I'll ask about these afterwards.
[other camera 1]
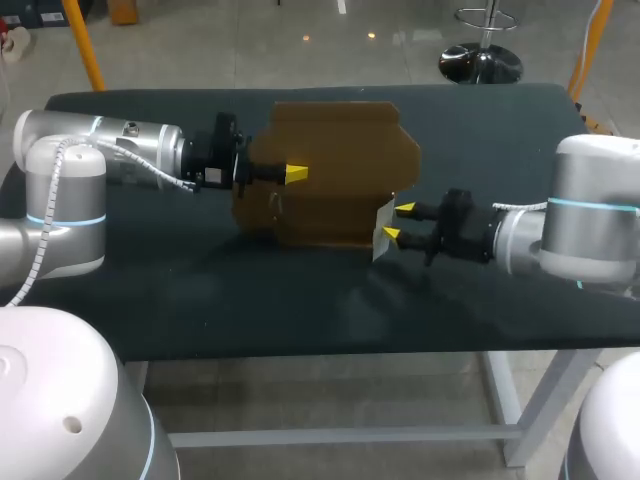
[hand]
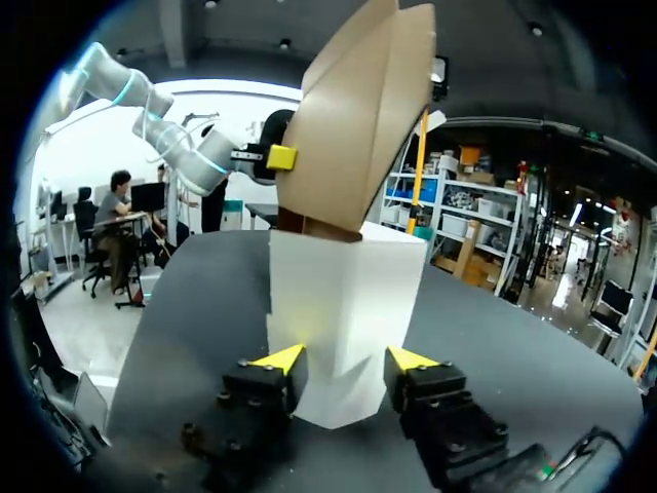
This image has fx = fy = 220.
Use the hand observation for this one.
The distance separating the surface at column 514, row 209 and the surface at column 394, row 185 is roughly 6.9 feet.
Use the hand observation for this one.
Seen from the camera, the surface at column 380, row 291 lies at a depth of 0.3 feet.
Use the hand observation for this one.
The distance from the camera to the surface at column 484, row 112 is 6.7 feet.
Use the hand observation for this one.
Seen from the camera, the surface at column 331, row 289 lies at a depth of 0.3 feet.
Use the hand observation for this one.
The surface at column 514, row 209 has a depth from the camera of 6.5 feet.
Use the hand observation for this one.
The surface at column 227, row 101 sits 6.9 feet from the camera.
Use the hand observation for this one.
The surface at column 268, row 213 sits 4.7 feet from the camera.
